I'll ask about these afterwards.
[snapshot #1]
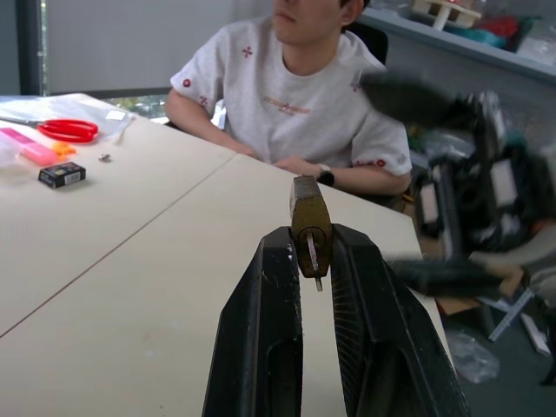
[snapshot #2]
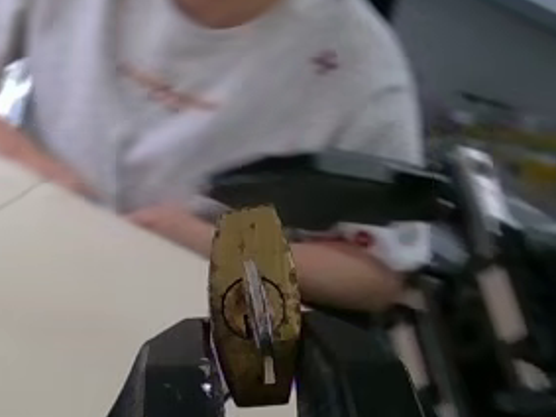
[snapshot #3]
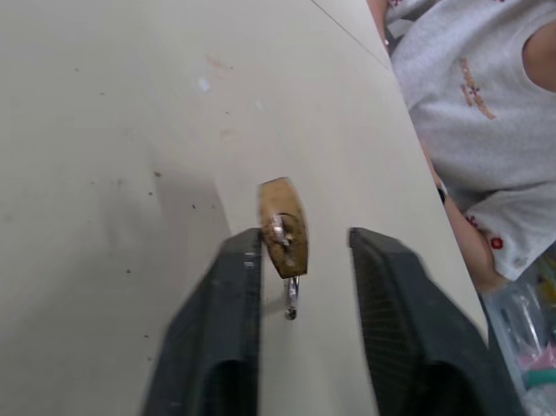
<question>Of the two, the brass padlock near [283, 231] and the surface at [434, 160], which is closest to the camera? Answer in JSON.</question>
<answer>{"estimate": "brass padlock near [283, 231]"}</answer>
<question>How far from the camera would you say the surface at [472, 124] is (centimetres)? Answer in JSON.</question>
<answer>{"estimate_cm": 68}</answer>
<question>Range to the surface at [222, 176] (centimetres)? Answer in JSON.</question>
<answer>{"estimate_cm": 13}</answer>
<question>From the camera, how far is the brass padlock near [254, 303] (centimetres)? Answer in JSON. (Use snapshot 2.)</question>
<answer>{"estimate_cm": 10}</answer>
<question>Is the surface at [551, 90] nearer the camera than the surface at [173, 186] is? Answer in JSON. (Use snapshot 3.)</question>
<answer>{"estimate": false}</answer>
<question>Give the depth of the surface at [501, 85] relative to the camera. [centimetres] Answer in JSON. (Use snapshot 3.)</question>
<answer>{"estimate_cm": 67}</answer>
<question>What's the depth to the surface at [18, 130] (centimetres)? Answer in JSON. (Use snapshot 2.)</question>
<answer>{"estimate_cm": 87}</answer>
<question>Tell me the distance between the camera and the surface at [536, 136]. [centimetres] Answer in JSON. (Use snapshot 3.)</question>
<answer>{"estimate_cm": 65}</answer>
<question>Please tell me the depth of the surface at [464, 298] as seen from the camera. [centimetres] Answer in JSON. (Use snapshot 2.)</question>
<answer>{"estimate_cm": 21}</answer>
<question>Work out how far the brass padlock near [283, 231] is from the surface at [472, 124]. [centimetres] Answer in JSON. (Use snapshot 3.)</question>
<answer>{"estimate_cm": 68}</answer>
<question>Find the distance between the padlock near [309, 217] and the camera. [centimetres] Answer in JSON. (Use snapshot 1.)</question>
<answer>{"estimate_cm": 10}</answer>
